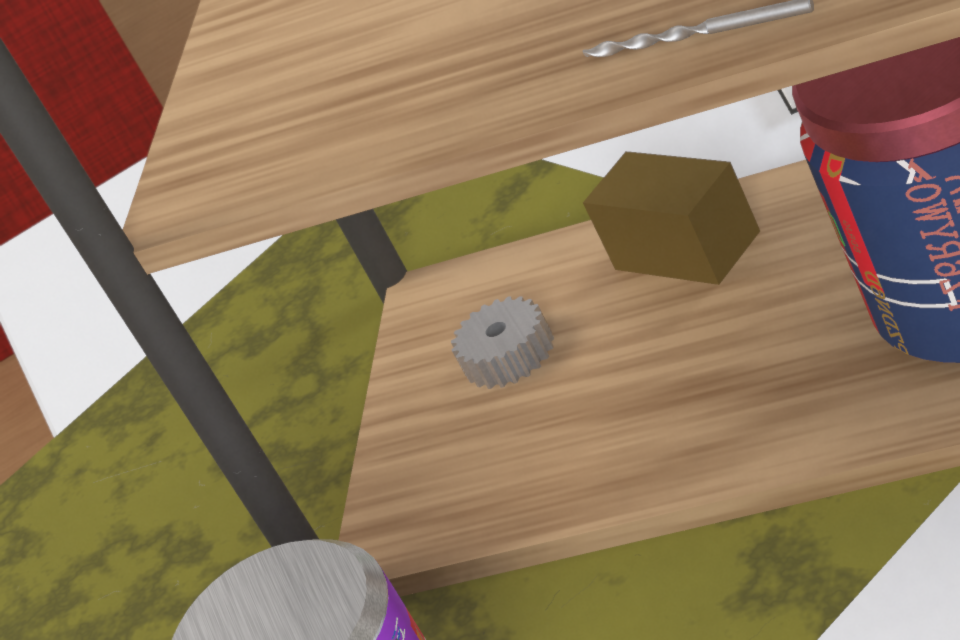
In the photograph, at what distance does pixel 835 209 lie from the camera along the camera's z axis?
28.94 inches

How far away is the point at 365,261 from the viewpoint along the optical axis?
0.92 m

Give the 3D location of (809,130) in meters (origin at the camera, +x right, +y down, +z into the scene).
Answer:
(0.102, -0.059, 0.724)

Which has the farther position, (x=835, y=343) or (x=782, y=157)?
(x=782, y=157)

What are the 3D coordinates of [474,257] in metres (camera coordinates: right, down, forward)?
(-0.002, -0.025, 0.917)

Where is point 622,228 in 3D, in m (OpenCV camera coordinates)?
(0.052, -0.033, 0.850)

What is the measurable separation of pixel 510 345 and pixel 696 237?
0.08 metres

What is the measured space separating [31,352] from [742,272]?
0.34 metres

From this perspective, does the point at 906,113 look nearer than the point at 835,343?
Yes

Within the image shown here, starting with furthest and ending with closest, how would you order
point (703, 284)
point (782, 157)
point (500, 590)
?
point (782, 157) > point (703, 284) > point (500, 590)

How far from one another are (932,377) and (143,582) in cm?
30.0

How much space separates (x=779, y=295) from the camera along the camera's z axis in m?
0.82

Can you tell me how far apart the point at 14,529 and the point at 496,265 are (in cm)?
21.7

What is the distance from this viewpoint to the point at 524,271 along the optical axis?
0.90 metres

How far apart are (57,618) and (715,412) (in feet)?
0.85

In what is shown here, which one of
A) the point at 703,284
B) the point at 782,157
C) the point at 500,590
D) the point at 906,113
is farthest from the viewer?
the point at 782,157

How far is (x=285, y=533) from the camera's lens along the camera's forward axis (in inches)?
30.37

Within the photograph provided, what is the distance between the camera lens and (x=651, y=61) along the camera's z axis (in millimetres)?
672

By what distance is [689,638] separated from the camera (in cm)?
72.5

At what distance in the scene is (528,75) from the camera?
694 mm

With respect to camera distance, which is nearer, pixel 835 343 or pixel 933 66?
pixel 933 66

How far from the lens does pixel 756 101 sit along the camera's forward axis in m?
0.94

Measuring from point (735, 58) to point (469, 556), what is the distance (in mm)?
213
